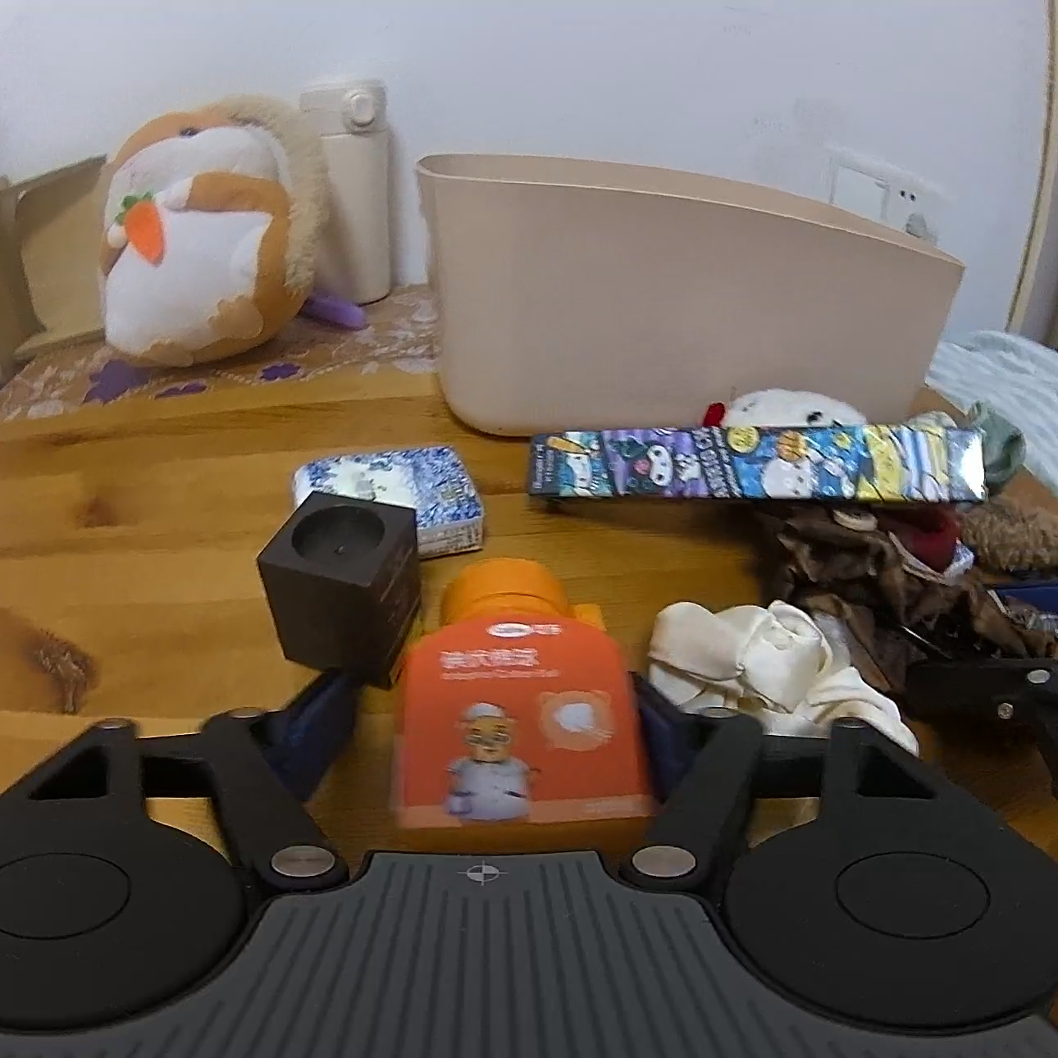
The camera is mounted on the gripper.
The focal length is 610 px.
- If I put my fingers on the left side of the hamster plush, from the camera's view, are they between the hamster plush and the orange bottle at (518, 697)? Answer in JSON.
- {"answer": "no"}
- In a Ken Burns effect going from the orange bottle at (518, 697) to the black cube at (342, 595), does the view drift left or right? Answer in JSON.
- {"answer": "left"}
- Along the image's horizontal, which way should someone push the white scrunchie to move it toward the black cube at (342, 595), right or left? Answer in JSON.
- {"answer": "left"}
